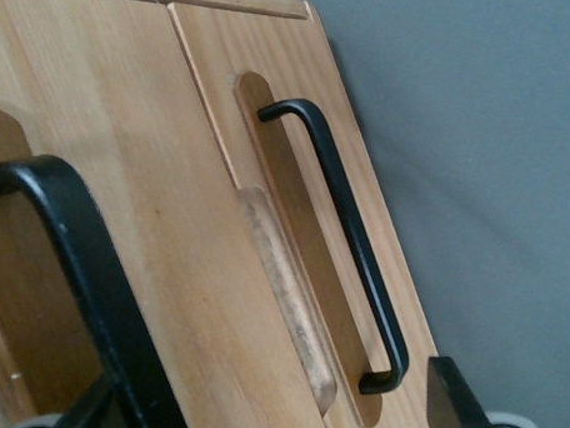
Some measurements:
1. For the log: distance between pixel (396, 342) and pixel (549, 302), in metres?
around 0.146 metres
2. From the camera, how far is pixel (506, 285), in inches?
around 13.6 inches
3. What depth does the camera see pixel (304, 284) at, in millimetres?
around 250 millimetres
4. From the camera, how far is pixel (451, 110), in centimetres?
around 33.0 centimetres
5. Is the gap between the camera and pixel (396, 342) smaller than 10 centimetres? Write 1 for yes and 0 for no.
0
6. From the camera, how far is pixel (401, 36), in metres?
around 0.333 metres
